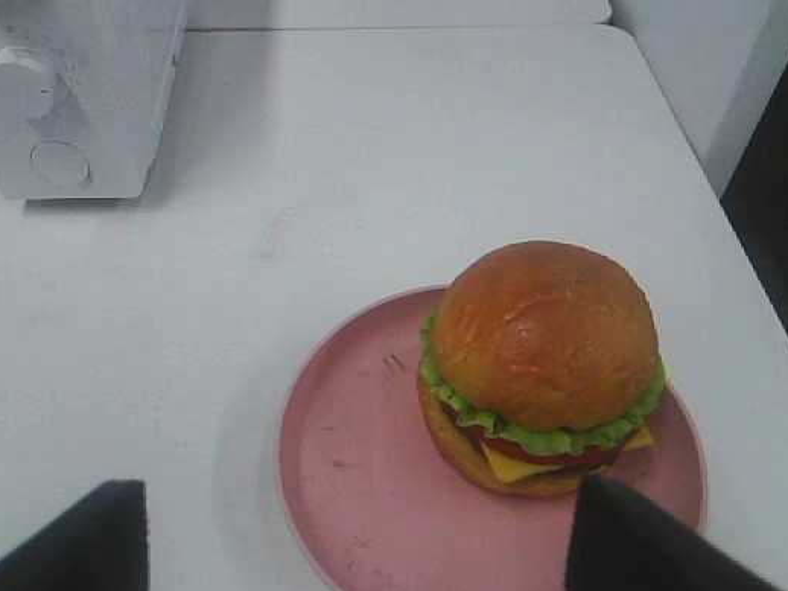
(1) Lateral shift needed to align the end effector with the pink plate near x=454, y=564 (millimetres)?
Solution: right 50
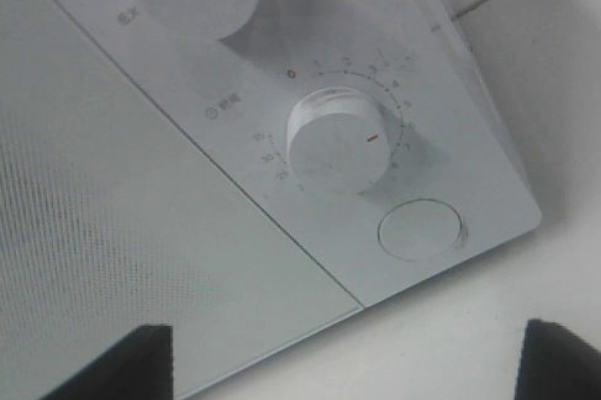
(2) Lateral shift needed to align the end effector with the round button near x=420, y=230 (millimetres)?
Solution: right 35
